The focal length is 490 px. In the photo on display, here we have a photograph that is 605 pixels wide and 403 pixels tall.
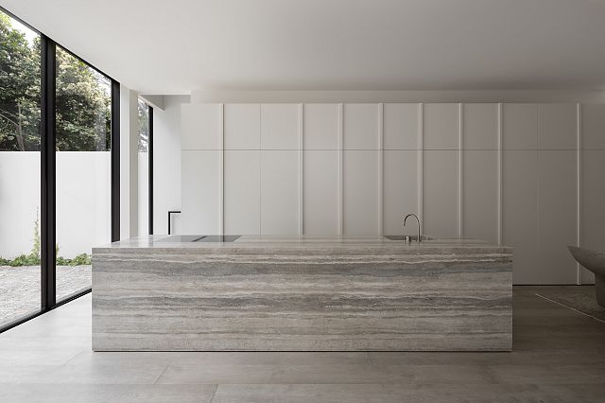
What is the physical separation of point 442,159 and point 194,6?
148 inches

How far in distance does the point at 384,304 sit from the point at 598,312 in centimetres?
261

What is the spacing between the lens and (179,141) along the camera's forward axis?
8.07 metres

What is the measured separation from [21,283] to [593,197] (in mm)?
6600

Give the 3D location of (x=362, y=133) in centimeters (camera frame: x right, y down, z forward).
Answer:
(77, -87, 627)

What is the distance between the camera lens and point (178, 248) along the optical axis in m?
3.54

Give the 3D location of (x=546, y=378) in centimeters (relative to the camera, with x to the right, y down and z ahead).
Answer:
(149, 108, 298)

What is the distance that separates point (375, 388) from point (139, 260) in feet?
6.14

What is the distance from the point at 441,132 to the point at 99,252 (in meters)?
4.45

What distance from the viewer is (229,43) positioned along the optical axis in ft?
15.5

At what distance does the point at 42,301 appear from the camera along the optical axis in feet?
15.4

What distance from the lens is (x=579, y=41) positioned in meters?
4.71

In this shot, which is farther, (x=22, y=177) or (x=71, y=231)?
(x=71, y=231)

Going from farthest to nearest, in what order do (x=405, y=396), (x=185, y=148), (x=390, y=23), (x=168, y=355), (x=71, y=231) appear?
(x=185, y=148) → (x=71, y=231) → (x=390, y=23) → (x=168, y=355) → (x=405, y=396)

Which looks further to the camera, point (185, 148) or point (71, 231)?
point (185, 148)

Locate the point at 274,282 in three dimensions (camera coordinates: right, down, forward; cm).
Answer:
(-20, 59, 356)

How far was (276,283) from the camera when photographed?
3557 millimetres

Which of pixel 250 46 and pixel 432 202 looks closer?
pixel 250 46

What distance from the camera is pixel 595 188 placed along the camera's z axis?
6.32 m

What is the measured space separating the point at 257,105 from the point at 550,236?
415 cm

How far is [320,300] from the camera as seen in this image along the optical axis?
355cm

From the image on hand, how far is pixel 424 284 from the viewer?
355cm

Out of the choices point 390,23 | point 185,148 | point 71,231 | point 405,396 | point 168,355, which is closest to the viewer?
point 405,396
